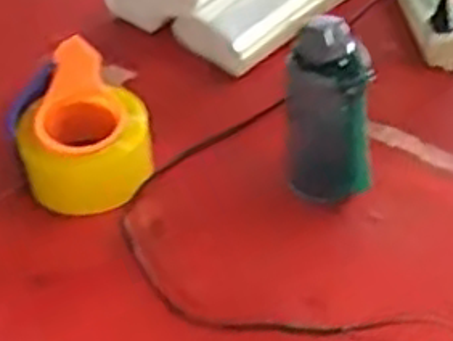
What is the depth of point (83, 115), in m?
0.862
